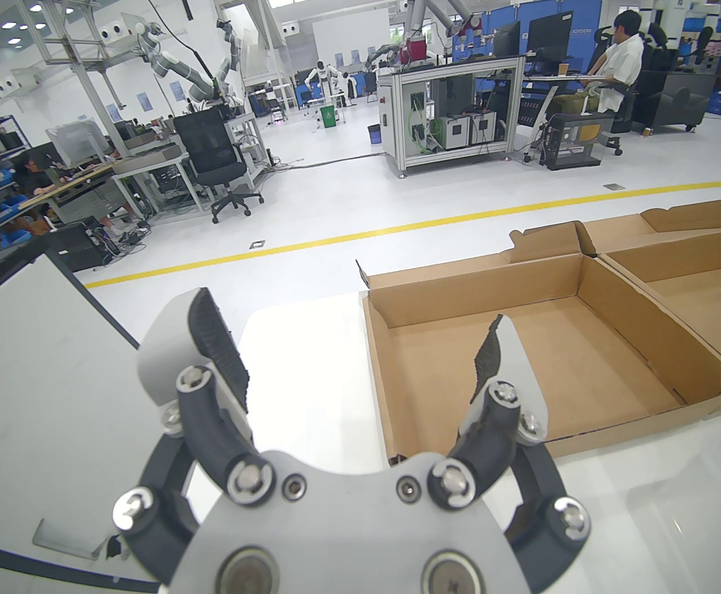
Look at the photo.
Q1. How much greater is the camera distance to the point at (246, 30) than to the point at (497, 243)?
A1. ~2.23 metres

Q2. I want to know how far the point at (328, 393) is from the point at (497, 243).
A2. ~1.83 metres

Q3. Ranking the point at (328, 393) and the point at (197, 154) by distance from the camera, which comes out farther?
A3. the point at (197, 154)

